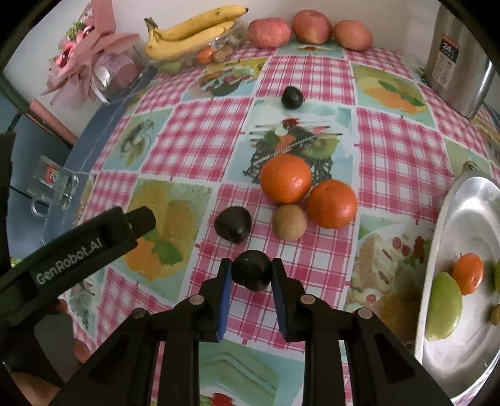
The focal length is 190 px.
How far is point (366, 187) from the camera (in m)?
0.141
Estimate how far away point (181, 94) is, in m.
0.252
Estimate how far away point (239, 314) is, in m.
0.135
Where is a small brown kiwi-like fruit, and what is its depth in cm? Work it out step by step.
Location: (289, 219)
Endpoints: (289, 204), (289, 241)
Span in the image = 241 - 204 = 37 px
True span ≈ 2.6 cm
Distance from the camera = focal length * true span / span in the image = 190 * 2.6 / 37 = 13.4 cm
